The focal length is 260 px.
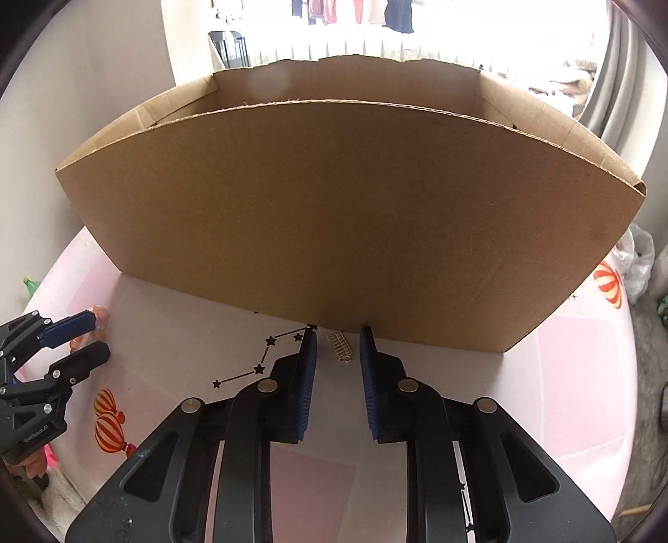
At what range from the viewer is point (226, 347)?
0.131 m

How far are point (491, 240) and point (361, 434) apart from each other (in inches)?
3.86

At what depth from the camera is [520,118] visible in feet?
0.340

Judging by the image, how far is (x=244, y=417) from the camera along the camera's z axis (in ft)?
0.204

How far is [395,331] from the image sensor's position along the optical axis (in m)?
0.121

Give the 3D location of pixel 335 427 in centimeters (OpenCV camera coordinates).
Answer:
(-0.3, 7.1, 10.5)

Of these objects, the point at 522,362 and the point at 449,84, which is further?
the point at 449,84

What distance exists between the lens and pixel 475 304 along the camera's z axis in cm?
8.8

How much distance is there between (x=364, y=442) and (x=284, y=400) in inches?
2.10

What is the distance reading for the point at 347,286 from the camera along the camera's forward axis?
0.097m

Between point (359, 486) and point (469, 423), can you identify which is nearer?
point (469, 423)

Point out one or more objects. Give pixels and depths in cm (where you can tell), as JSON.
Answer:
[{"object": "white bag", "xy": [639, 267]}, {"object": "cardboard box", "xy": [334, 209], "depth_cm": 6.7}]

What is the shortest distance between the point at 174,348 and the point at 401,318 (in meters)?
0.134

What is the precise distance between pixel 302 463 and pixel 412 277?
0.096 m

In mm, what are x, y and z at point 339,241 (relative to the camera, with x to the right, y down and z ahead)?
(-1, -10, 77)

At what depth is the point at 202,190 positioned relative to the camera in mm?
70

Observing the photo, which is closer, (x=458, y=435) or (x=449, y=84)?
(x=458, y=435)

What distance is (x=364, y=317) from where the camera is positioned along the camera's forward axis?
115mm
